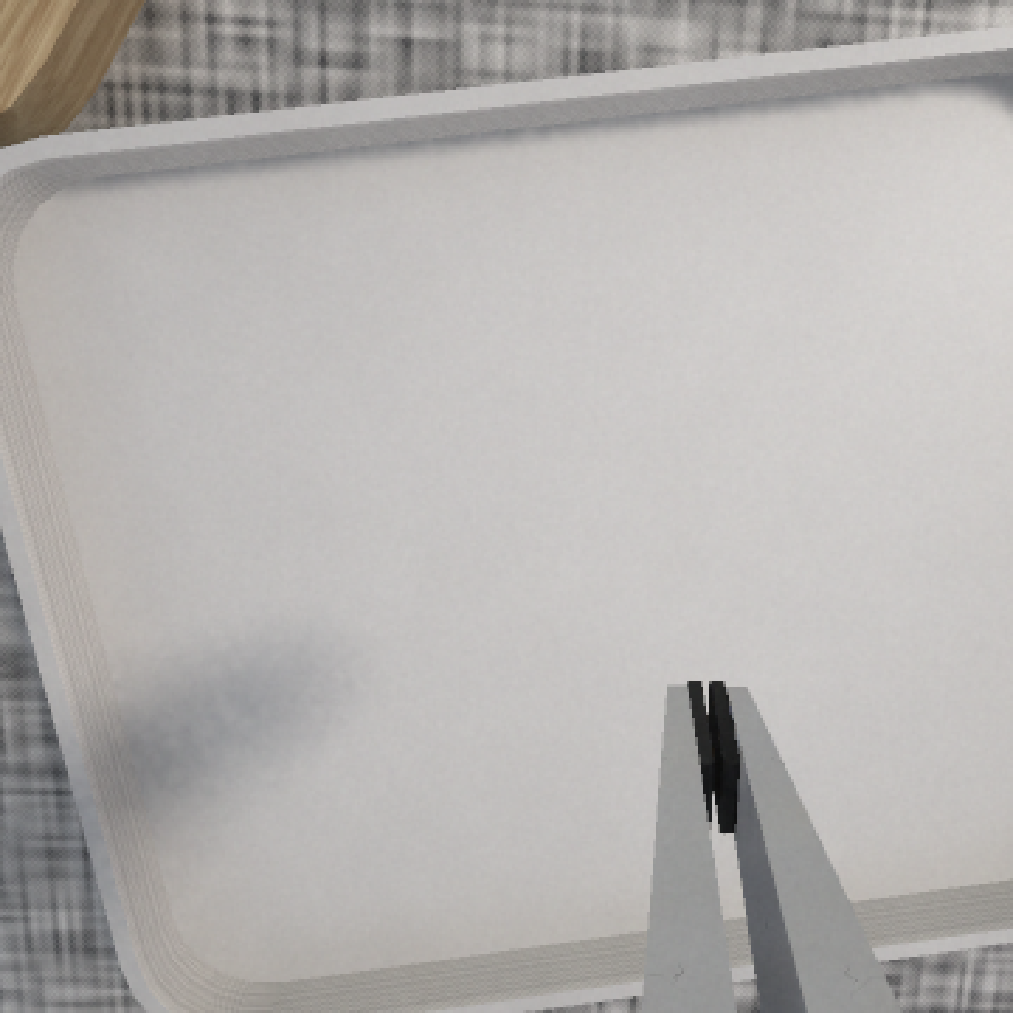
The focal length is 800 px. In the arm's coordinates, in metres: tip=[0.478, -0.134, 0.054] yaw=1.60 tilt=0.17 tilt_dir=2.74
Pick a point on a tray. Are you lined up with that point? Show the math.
Tray: at (586, 491)
Going straight down, the gripper lands at: (640, 540)
Error right in the image ≈ -0.014 m
Error up in the image ≈ 0.013 m
Image right, in the arm's axes = (cos(yaw), sin(yaw)) = (cos(1.60), sin(1.60)) = (-0.029, 1.000)
Image up, in the arm's axes = (-sin(yaw), cos(yaw)) = (-1.000, -0.029)
Move = error right × image right + error up × image up = -0.014 × (-0.029, 1.000) + 0.013 × (-1.000, -0.029) = (-0.013, -0.014) m
Goal = tip + move = (0.478, -0.134) + (-0.013, -0.014) = (0.465, -0.148) m
Length of the move = √((-0.013)² + (-0.014)²) = 0.019 m
Lined up (within 0.02 m)? 0.019 < 0.02, so yes
